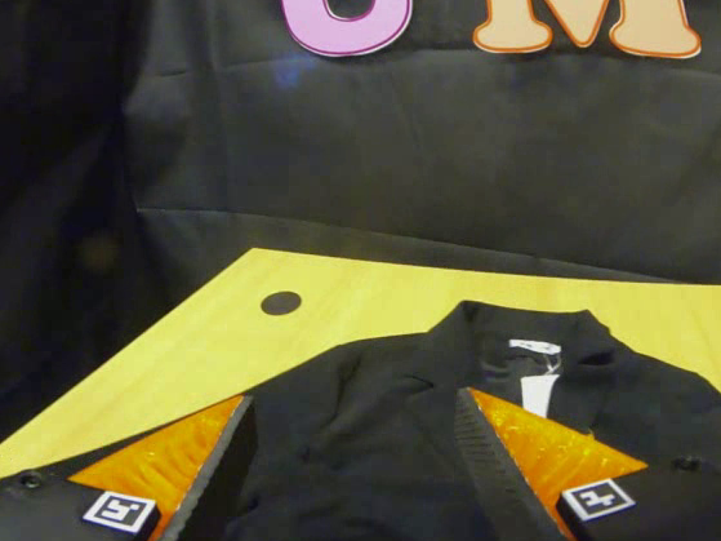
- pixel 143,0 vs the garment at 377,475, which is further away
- pixel 143,0
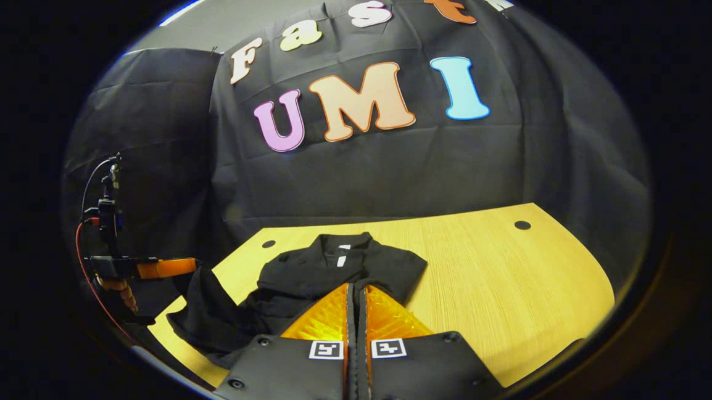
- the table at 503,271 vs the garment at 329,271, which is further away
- the garment
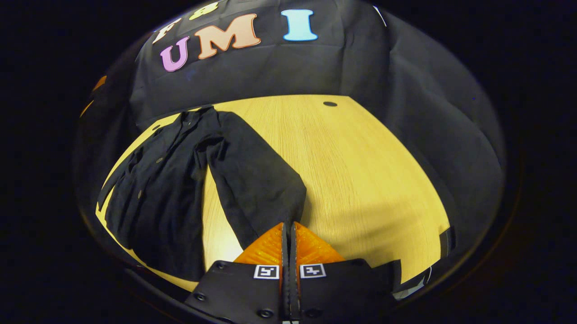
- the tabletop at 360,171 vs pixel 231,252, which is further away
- the tabletop at 360,171
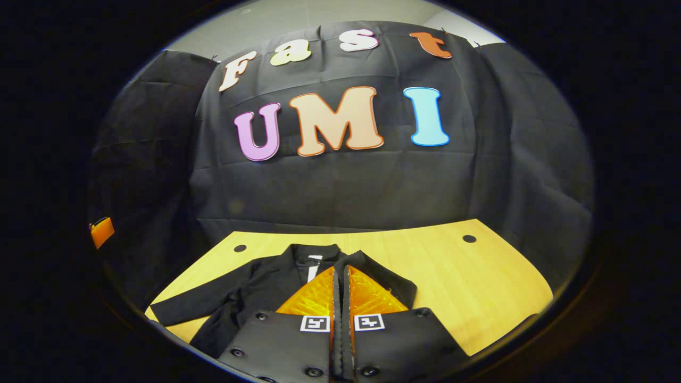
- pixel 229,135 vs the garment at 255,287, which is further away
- pixel 229,135
